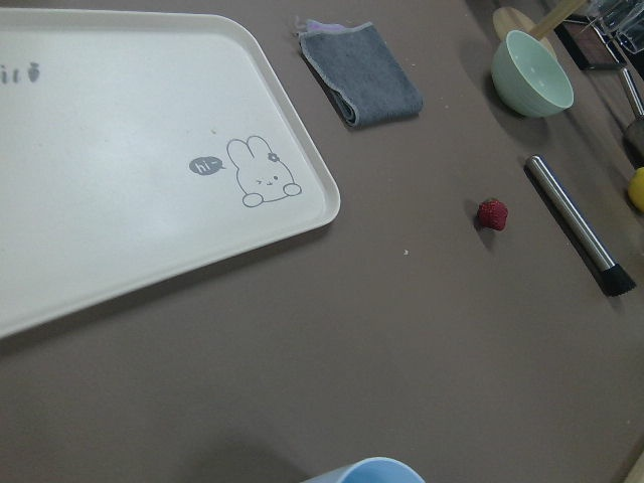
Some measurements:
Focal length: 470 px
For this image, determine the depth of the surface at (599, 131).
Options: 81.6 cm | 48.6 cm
81.6 cm

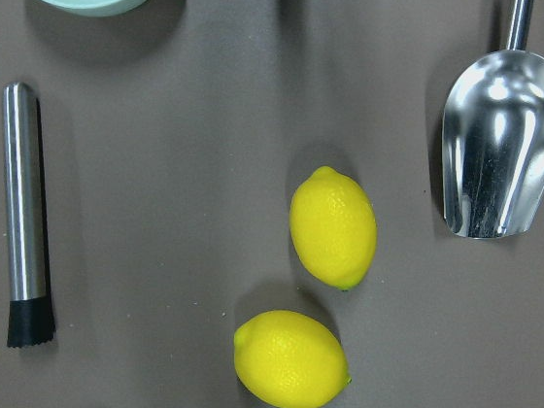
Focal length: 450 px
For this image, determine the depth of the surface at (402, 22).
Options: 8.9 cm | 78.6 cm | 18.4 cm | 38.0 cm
38.0 cm

